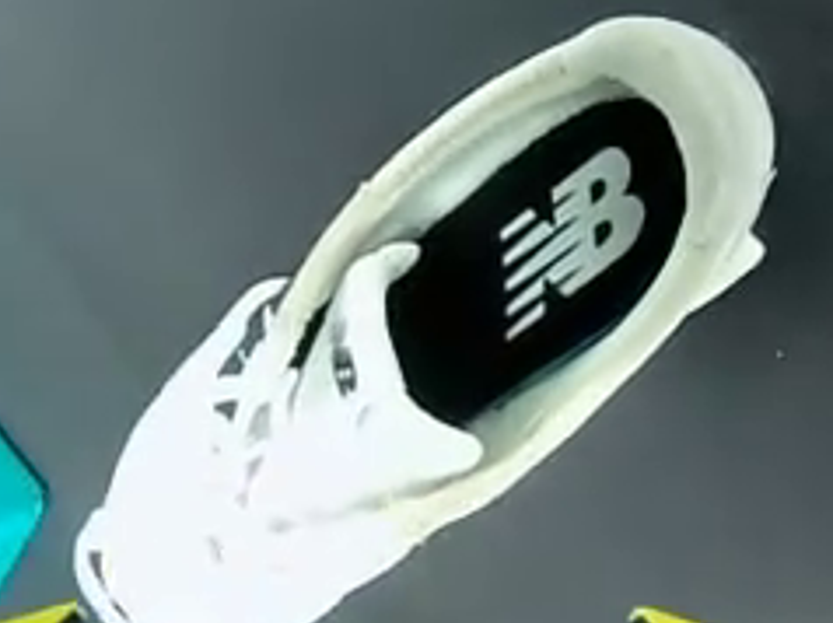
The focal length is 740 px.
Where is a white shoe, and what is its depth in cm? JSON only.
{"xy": [260, 460], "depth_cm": 20.5}
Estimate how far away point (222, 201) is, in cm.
29.0
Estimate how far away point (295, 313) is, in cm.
18.4
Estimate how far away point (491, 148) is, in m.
0.18
